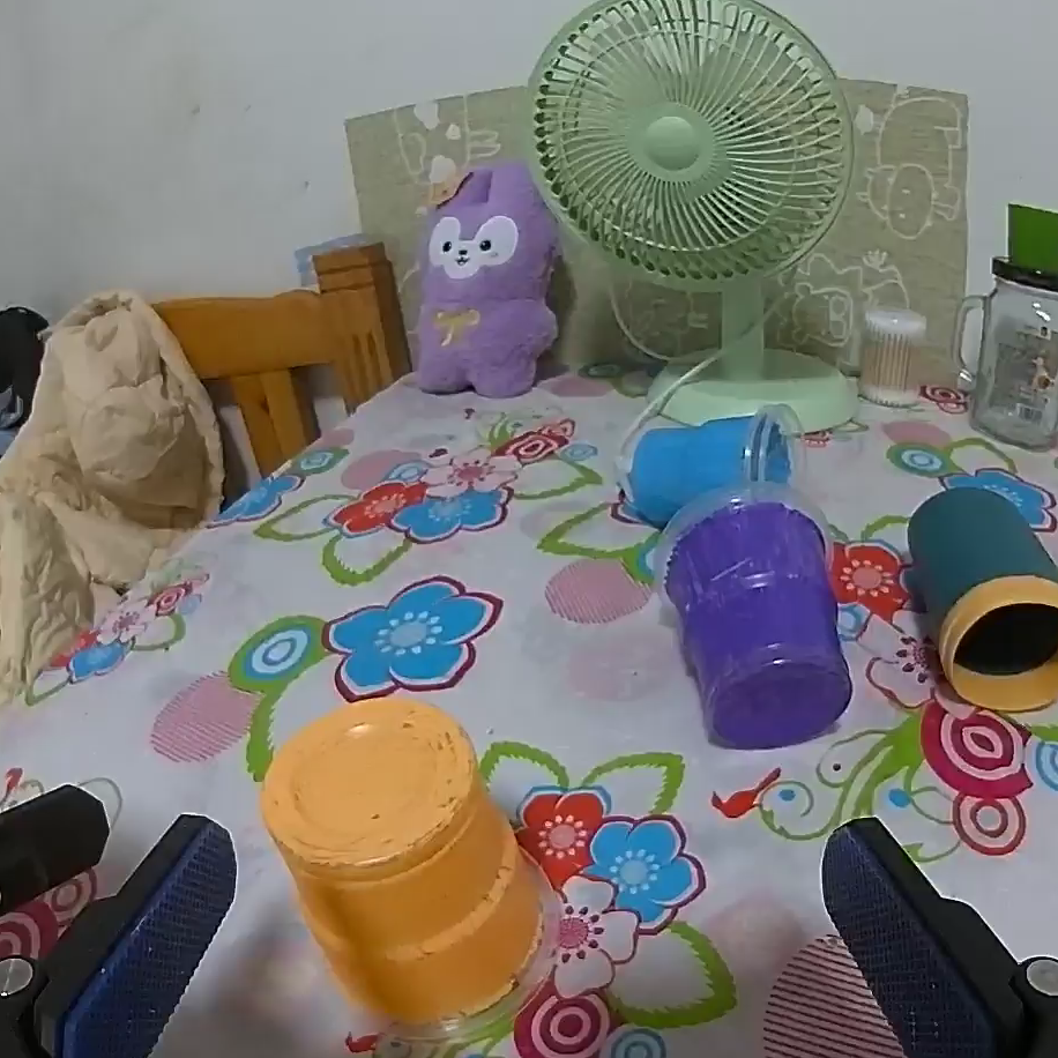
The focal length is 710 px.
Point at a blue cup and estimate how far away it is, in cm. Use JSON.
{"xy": [677, 463], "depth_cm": 35.5}
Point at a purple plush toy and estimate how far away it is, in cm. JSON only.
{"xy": [484, 322], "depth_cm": 57.7}
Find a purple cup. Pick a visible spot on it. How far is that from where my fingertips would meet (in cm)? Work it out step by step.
Where the fingertips would meet: at (531, 817), depth ≈ 12.9 cm
Purple cup: at (740, 563), depth ≈ 24.7 cm
Ahead = object depth - fingertip depth = 24.7 - 12.9 = 11.8 cm
Right of the fingertips ≈ 7.6 cm
Down from the fingertips ≈ -5.7 cm
Distance = √(ahead² + right² + down²) = √(11.8² + 7.6² + (-5.7)²) = 15.1 cm
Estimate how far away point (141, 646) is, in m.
0.362
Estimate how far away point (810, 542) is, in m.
0.252
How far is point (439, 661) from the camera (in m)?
0.321
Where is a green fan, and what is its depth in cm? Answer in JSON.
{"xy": [690, 119], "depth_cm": 33.7}
